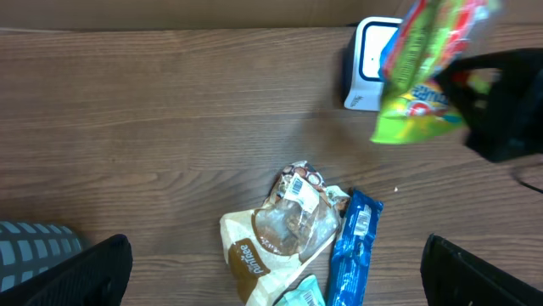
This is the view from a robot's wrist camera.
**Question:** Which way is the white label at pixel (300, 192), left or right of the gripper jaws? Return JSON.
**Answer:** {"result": "right"}

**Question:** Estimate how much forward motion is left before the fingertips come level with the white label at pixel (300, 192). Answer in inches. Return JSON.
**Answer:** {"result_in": 10.6}

